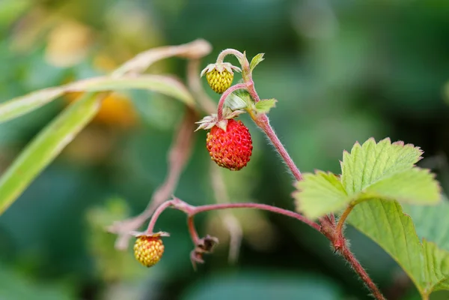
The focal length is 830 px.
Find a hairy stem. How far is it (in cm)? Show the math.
Pixel: (257, 207)
Edge pixels: (195, 207), (318, 225)
Span in pixels = √((318 - 195)² + (225 - 207)²) = 124 px
Real span ≈ 3.1 cm
Depth = focal length · real span / span in pixels = 830 · 3.1 / 124 = 20.8 cm
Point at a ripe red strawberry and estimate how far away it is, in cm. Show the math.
Pixel: (230, 145)
Edge pixels: (228, 120), (237, 170)
Span in pixels = √((237 - 228)² + (170 - 120)²) = 51 px
Real span ≈ 1.3 cm
Depth = focal length · real span / span in pixels = 830 · 1.3 / 51 = 21.2 cm
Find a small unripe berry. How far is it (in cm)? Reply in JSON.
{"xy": [148, 250], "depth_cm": 22.0}
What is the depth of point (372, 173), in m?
0.203
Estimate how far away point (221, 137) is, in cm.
20.5
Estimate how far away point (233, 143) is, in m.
0.205
